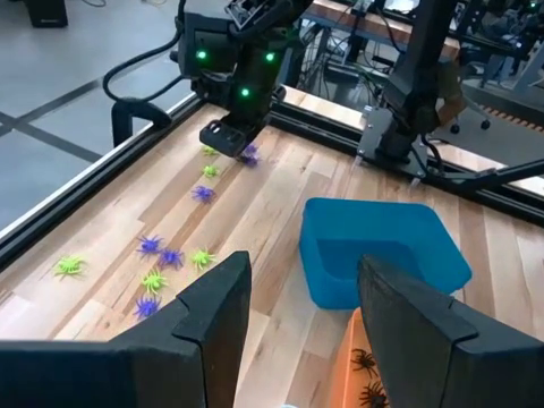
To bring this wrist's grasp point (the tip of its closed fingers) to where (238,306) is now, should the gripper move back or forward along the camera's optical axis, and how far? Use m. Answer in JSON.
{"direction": "back", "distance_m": 0.028}

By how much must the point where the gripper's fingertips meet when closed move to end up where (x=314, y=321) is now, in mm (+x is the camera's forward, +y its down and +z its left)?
(305, 113, -37)

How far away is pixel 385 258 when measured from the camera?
49.9 cm

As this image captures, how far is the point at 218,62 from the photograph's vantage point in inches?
17.13

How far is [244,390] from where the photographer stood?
34.5 centimetres

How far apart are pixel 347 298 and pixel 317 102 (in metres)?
0.520

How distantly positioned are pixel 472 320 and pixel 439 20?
54.9 cm

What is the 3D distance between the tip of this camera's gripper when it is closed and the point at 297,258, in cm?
37.2

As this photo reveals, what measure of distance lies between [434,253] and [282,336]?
0.230m

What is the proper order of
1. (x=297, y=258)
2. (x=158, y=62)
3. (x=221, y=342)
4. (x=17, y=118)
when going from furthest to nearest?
(x=158, y=62), (x=17, y=118), (x=297, y=258), (x=221, y=342)

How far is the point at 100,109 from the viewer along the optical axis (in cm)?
220.9

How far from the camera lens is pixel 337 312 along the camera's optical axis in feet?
1.409

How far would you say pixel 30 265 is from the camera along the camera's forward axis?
393 mm

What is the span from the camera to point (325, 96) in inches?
99.83

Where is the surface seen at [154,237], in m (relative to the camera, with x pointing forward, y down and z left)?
(0.456, 0.041, 0.146)

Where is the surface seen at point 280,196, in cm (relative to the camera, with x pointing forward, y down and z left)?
(56.0, -1.1, -1.3)

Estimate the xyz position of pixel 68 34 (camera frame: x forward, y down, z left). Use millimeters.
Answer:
(2873, -1330, 1596)

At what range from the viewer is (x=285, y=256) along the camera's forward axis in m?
0.476

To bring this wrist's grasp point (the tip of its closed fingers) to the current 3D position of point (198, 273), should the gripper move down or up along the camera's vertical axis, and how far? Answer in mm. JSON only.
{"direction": "down", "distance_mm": 62}

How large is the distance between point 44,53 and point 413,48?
283.6 centimetres

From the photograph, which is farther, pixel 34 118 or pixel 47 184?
pixel 34 118

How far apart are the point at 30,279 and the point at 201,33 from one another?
323 millimetres

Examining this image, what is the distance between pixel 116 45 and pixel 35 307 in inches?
119.74

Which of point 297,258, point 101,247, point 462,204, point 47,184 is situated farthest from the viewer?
point 47,184

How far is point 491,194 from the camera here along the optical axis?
0.648 metres

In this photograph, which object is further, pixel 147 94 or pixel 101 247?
pixel 147 94
